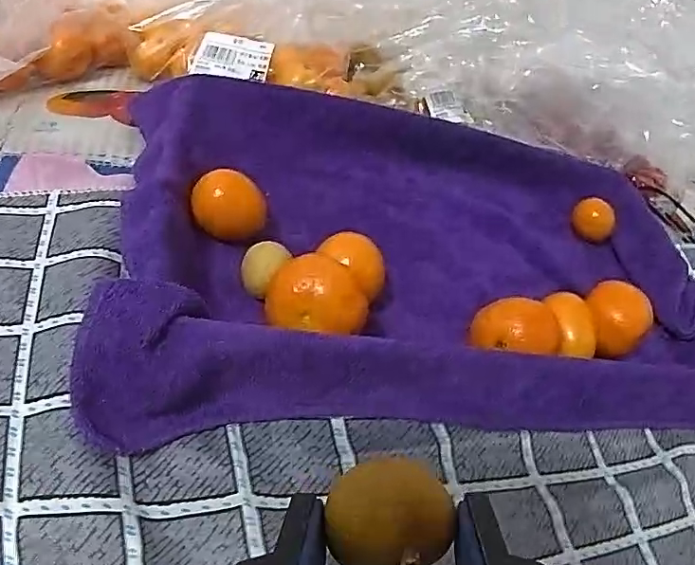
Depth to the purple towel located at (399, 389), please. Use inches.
8.6 in.

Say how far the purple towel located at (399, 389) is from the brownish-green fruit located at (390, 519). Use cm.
11.6 cm.

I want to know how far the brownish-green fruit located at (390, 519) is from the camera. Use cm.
10.4 cm.

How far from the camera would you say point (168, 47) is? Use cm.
37.8 cm.

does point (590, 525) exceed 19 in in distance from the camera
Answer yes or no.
No.

